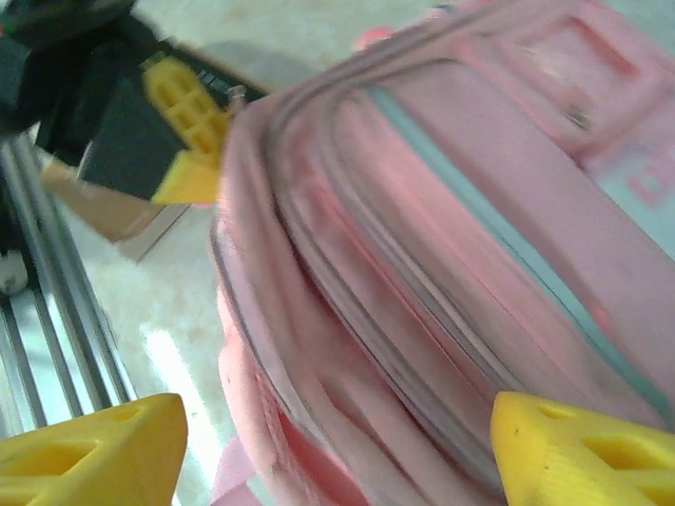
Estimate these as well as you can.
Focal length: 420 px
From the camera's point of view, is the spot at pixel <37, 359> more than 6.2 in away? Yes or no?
yes

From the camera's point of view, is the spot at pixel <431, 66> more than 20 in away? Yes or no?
no

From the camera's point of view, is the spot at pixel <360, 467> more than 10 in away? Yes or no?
no

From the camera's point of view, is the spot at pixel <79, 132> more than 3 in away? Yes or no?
yes

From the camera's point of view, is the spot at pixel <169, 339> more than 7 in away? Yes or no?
yes

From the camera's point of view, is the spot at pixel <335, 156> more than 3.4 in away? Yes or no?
yes

